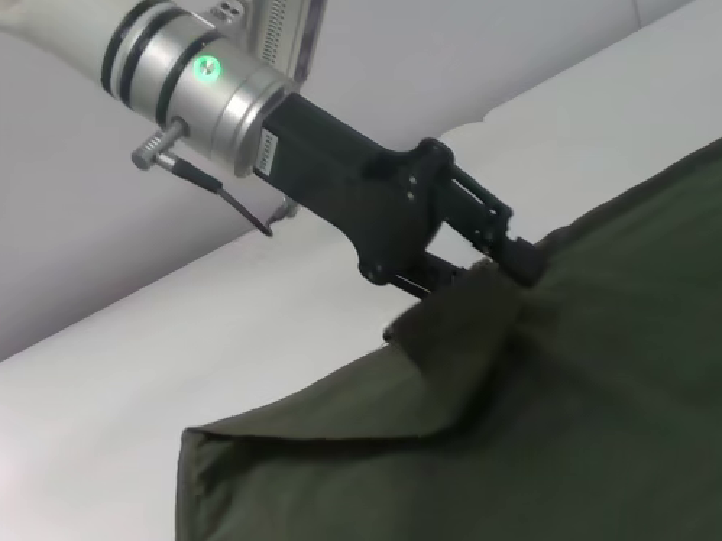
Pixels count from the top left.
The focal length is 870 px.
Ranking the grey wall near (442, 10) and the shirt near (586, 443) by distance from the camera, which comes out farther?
The grey wall, I'd say.
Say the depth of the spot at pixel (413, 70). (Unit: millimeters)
The depth is 863 mm.
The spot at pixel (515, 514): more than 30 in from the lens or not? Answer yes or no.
No
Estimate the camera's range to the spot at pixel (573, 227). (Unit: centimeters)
Looks like 57.1 cm.
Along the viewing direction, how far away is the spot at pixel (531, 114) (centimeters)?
That's 82.1 cm.
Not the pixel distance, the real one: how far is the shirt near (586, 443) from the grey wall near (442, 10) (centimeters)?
Around 56.9 cm, point to point.
